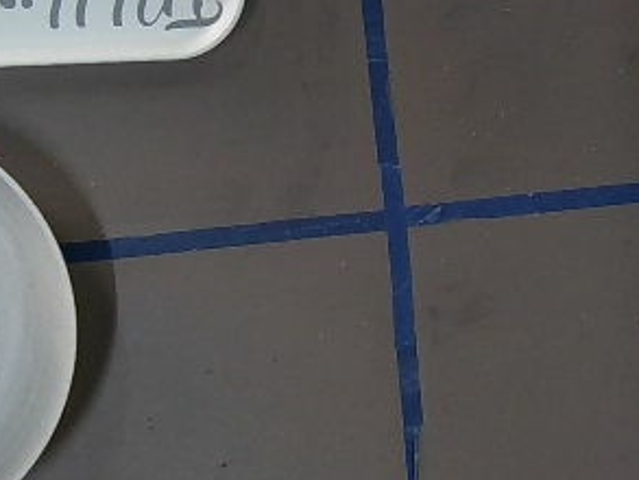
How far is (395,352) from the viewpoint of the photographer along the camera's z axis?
0.49m

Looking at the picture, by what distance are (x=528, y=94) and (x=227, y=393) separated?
204mm

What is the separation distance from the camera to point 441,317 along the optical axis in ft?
1.61

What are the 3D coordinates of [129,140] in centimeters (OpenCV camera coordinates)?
(-9.0, -4.7, 48.2)

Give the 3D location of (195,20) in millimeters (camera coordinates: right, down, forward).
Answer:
(-59, -103, 478)

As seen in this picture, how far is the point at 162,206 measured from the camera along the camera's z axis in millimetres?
485

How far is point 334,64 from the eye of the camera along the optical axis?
18.97 inches

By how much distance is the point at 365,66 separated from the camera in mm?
482

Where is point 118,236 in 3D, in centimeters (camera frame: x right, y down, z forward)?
(-9.5, -0.2, 48.5)

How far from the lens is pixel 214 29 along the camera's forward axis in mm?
473

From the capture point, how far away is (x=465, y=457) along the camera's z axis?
1.622 ft

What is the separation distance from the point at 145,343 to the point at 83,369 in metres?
0.03

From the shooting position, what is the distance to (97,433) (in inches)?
19.32

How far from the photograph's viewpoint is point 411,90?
0.48 metres

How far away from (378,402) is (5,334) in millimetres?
179

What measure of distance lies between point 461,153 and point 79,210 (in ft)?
0.60

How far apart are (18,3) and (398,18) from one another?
0.18m

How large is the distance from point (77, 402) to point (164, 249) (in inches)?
3.29
